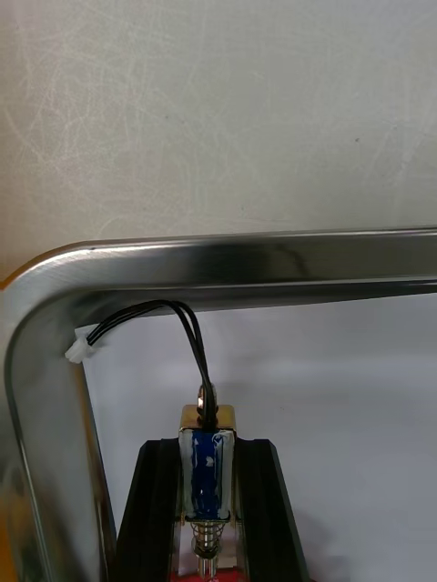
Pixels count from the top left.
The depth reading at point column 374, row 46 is 4.1 inches.
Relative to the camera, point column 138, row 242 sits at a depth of 3.4 inches.
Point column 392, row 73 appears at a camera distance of 4.2 inches.
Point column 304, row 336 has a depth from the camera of 4.8 inches.
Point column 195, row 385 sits 4.9 inches from the camera.
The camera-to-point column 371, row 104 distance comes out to 4.2 inches.
